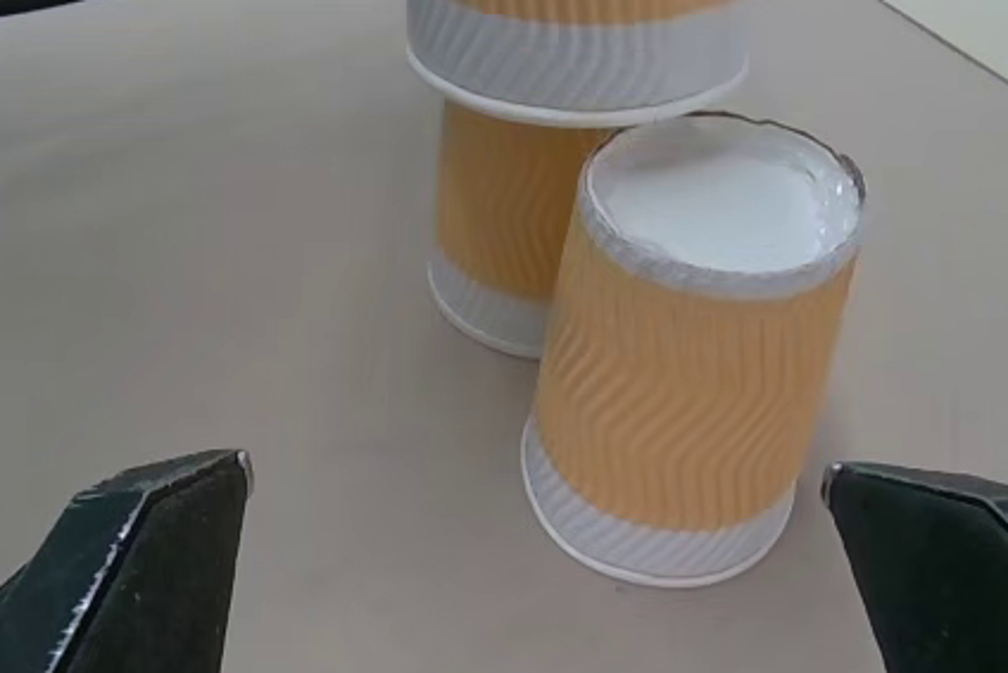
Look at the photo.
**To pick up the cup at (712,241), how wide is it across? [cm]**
5.5

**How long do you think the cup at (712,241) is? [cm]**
10.1

